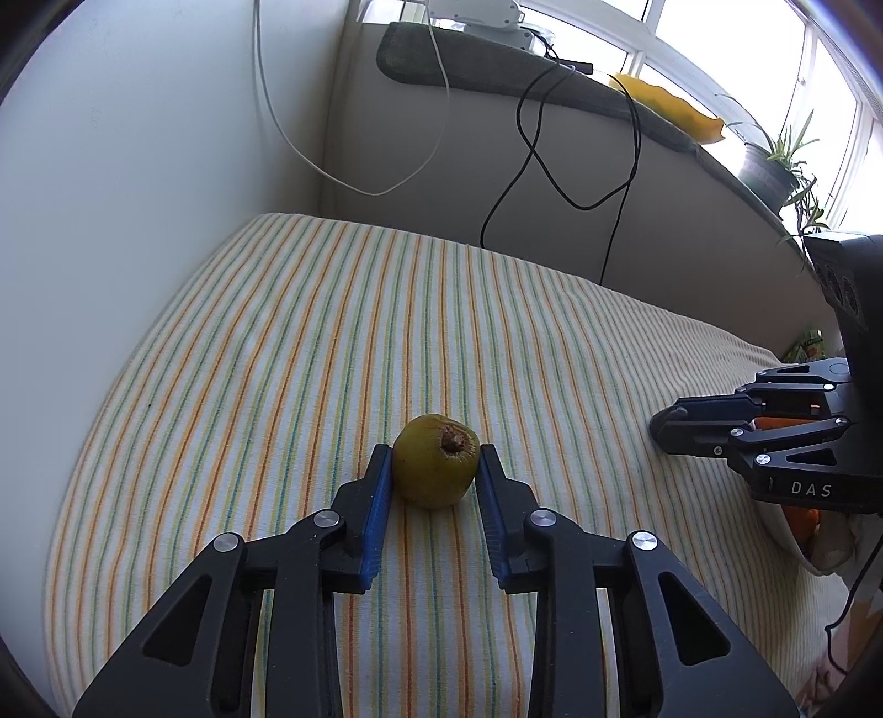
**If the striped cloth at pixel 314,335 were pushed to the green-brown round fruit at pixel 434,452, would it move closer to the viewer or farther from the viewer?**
Closer

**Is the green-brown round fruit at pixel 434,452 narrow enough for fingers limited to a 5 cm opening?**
Yes

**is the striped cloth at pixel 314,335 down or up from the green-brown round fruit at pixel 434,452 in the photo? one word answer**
Up

